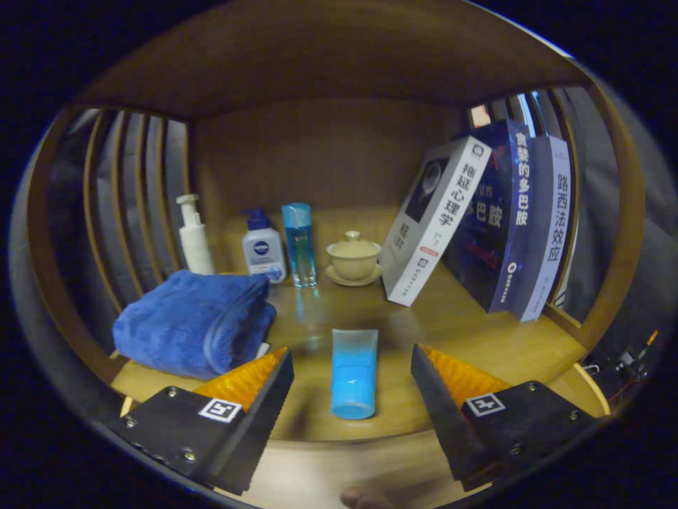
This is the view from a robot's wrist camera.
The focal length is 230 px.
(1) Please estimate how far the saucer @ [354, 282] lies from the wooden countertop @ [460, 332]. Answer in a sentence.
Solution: It comes to 16.5 cm.
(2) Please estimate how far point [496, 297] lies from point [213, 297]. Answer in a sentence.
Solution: It comes to 31.3 cm.
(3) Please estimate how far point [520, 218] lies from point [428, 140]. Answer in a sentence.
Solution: It comes to 25.6 cm.
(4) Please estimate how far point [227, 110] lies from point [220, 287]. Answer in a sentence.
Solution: It comes to 35.7 cm.
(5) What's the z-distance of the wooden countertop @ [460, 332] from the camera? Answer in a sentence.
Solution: It's about 20.9 cm away.
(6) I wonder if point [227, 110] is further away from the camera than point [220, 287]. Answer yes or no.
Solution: Yes.
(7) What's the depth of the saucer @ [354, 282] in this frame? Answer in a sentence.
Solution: It's roughly 32.5 cm from the lens.
